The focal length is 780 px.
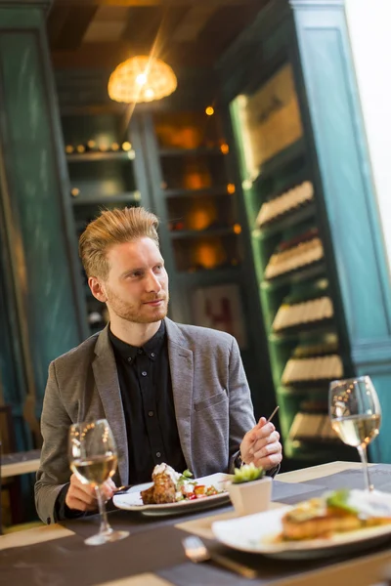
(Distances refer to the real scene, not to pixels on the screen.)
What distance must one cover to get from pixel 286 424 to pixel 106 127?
2.90 metres

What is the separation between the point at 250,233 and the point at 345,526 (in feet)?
18.4

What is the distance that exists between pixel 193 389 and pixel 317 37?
4.07m

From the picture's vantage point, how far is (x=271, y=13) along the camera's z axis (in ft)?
19.0

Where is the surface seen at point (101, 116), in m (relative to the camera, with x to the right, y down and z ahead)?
(-0.80, -1.49, 6.61)

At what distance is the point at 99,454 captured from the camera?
1.34 meters

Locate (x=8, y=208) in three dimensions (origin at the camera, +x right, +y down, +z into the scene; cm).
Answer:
(-126, -57, 529)

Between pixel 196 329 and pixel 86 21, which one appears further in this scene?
pixel 86 21

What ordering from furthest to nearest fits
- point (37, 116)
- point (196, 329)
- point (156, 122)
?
point (156, 122), point (37, 116), point (196, 329)

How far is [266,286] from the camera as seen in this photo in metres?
6.58

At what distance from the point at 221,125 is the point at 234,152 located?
321 millimetres

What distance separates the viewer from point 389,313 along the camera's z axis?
543cm

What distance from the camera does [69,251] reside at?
17.5ft

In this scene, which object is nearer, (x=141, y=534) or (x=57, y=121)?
(x=141, y=534)

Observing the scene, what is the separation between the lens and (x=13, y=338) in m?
5.98

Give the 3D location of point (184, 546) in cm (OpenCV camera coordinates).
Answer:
(-2, 41, 126)

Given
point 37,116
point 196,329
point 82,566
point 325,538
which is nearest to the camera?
point 325,538

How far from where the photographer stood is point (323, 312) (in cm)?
560

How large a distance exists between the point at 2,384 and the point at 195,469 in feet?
13.8

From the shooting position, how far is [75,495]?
1.65m

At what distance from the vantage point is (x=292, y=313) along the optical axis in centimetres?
614

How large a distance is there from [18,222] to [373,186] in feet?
8.14

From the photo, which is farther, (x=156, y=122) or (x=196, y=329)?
(x=156, y=122)
